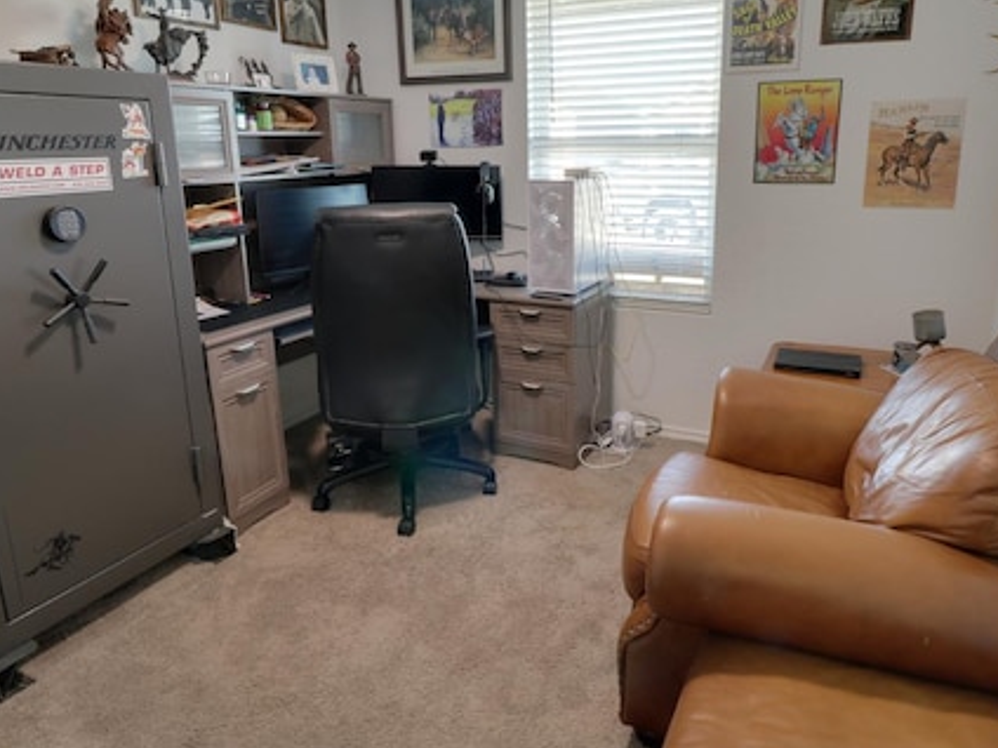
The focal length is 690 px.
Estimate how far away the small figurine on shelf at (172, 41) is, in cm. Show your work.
Endpoints: (144, 43), (199, 71)
Real span ≈ 23.5 cm
Span in pixels = √((199 - 144)² + (71 - 43)²) = 62 px
Distance from the camera = focal length · real span / span in pixels = 690 · 23.5 / 62 = 261.5 cm
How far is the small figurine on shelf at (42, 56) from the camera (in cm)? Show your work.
Endpoints: (15, 54), (76, 54)
Real span ≈ 18.1 cm
Span in pixels = 76 - 15 = 61 px
Distance from the camera = focal length · real span / span in pixels = 690 · 18.1 / 61 = 204.7 cm
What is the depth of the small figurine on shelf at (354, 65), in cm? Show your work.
Endpoints: (353, 41), (355, 94)
Real span ≈ 26.6 cm
Span in pixels = √((355 - 353)² + (94 - 41)²) = 53 px
Distance from the camera = focal length · real span / span in pixels = 690 · 26.6 / 53 = 346.3 cm
